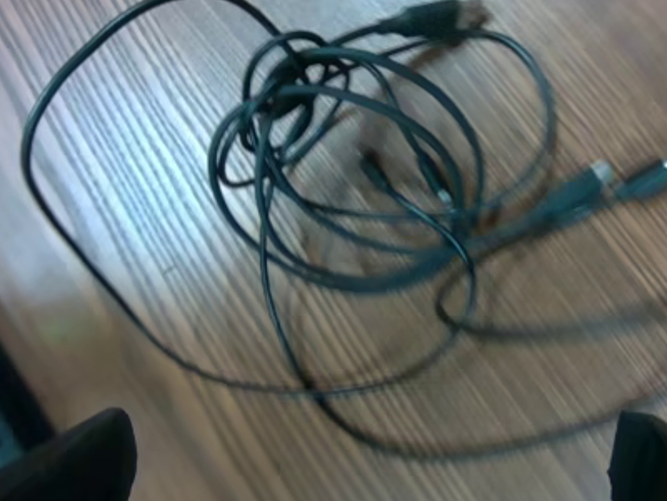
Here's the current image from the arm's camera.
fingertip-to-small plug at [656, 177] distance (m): 0.192
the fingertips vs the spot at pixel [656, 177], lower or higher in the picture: lower
